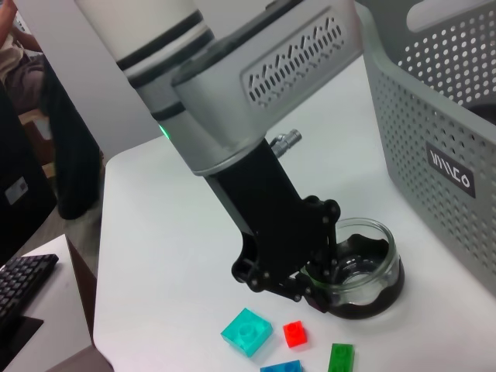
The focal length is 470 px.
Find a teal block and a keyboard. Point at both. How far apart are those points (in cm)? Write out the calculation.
Teal block: at (249, 331), depth ≈ 38.8 cm
Keyboard: at (23, 275), depth ≈ 88.5 cm
Offset across the image ≈ 42.7 cm
Depth offset = 88.5 - 38.8 = 49.7 cm
Distance = √(offset across the image² + depth offset²) = √(42.7² + 49.7²) = 65.5 cm
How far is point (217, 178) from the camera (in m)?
0.265
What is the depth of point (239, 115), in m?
0.241
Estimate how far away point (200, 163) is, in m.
0.260
